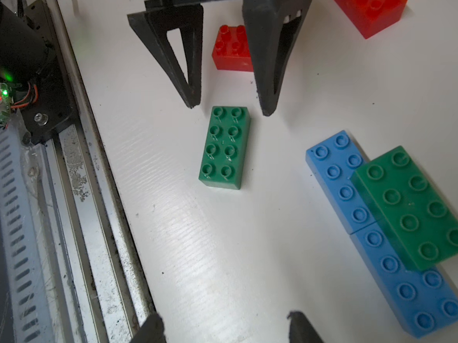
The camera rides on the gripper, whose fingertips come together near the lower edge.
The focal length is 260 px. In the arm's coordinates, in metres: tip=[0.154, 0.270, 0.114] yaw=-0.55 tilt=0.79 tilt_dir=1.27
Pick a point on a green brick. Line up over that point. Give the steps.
Green brick: pixel (424, 232)
Spot straight below the gripper: (255, 299)
Error right in the image: about 0.105 m
Error up in the image: about 0.041 m
Image right, in the arm's axes = (cos(yaw), sin(yaw)) = (cos(-0.55), sin(-0.55)) = (0.853, -0.523)
Image up, in the arm's axes = (-sin(yaw), cos(yaw)) = (0.523, 0.853)
Move = error right * image right + error up * image up = 0.105 * (0.853, -0.523) + 0.041 * (0.523, 0.853) = (0.111, -0.020) m
Goal = tip + move = (0.154, 0.270) + (0.111, -0.020) = (0.265, 0.250) m
Length of the move = sqrt(0.111^2 + (-0.020)^2) = 0.113 m
Lined up already (within 0.02 m)? 0.113 >= 0.02, so no
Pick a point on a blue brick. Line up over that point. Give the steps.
Blue brick: pixel (333, 157)
Spot straight below the gripper: (255, 299)
Error right in the image: about 0.063 m
Error up in the image: about 0.095 m
Image right, in the arm's axes = (cos(yaw), sin(yaw)) = (cos(-0.55), sin(-0.55)) = (0.853, -0.523)
Image up, in the arm's axes = (-sin(yaw), cos(yaw)) = (0.523, 0.853)
Move = error right * image right + error up * image up = 0.063 * (0.853, -0.523) + 0.095 * (0.523, 0.853) = (0.103, 0.048) m
Goal = tip + move = (0.154, 0.270) + (0.103, 0.048) = (0.257, 0.318) m
Length of the move = sqrt(0.103^2 + 0.048^2) = 0.114 m
Lined up already (within 0.02 m)? 0.114 >= 0.02, so no
